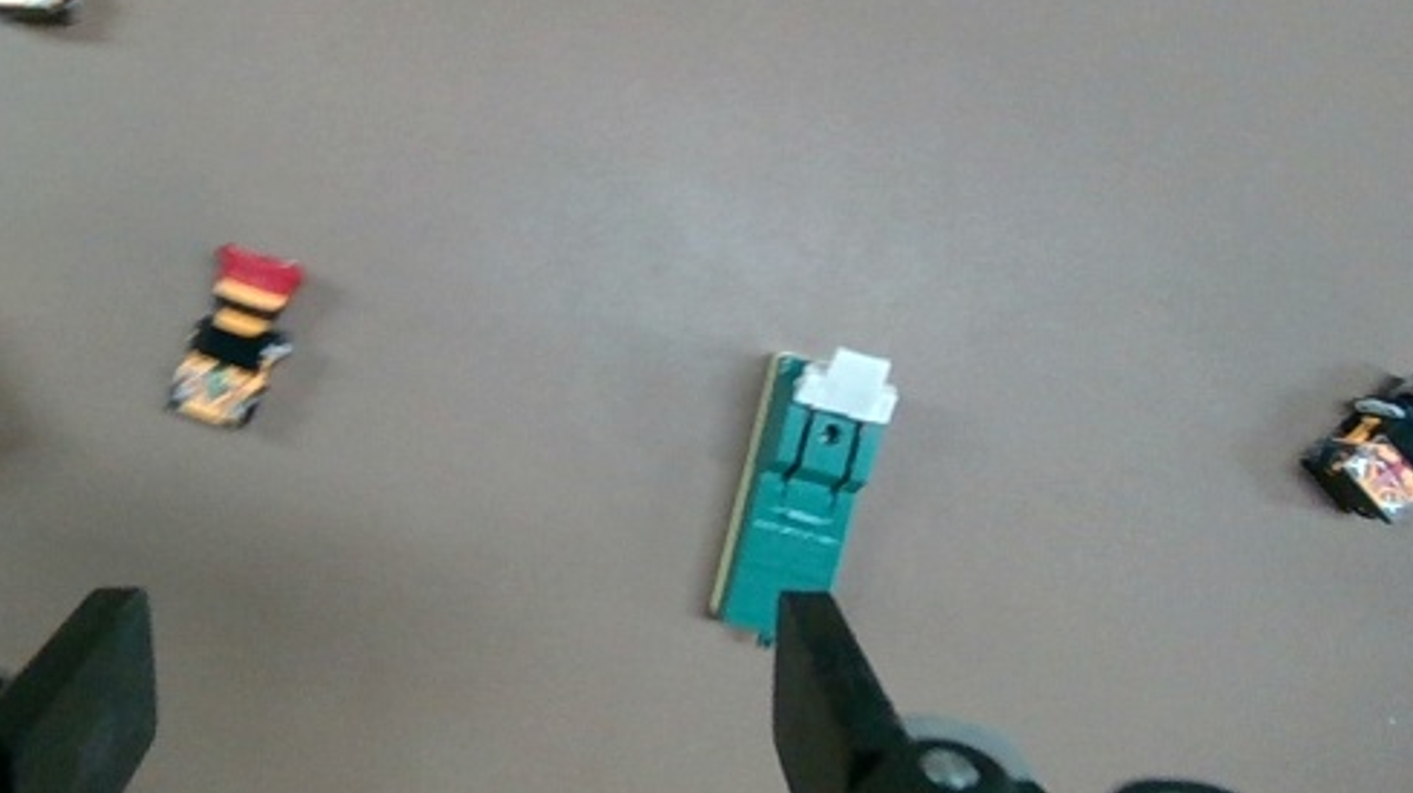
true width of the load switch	0.049 m
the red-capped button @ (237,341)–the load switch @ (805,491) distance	0.252 m
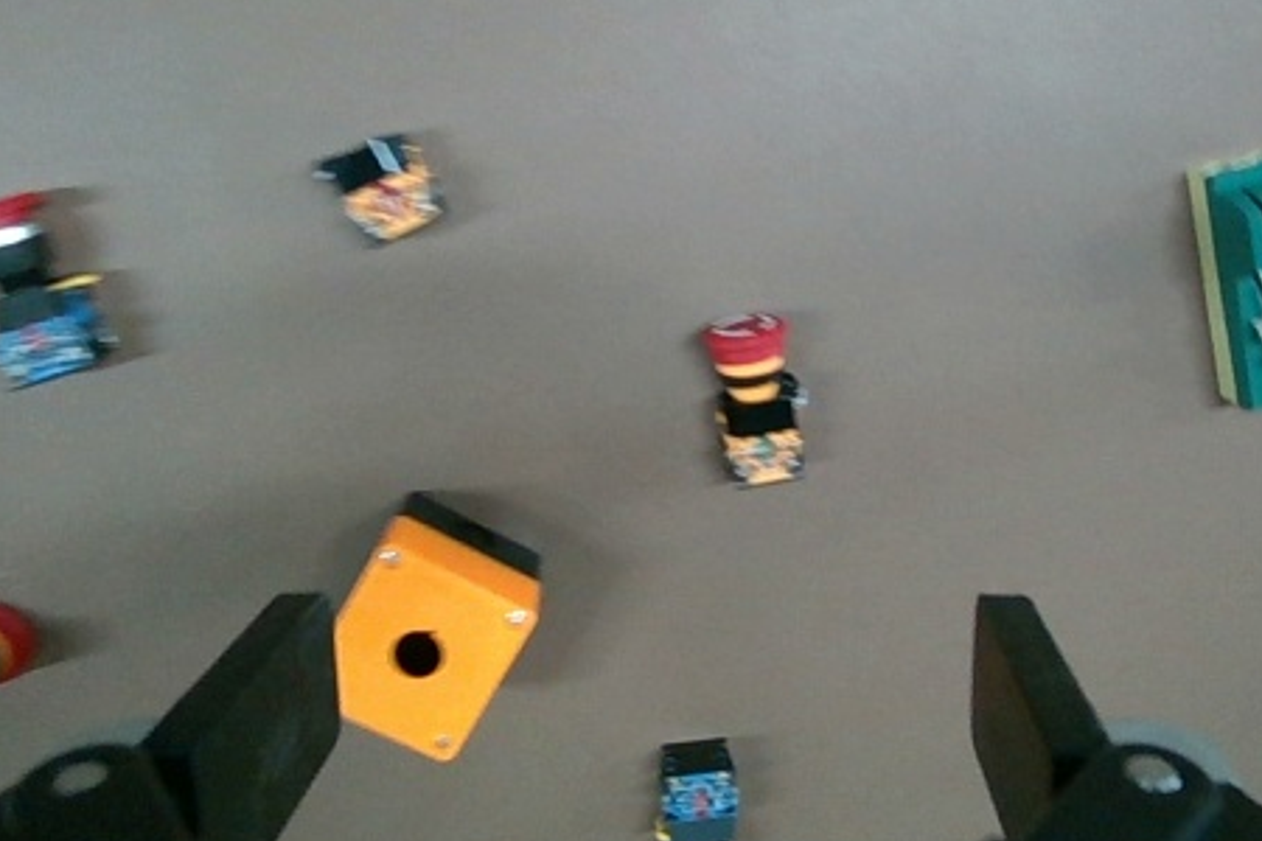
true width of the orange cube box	0.073 m
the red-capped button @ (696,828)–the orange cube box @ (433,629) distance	0.174 m
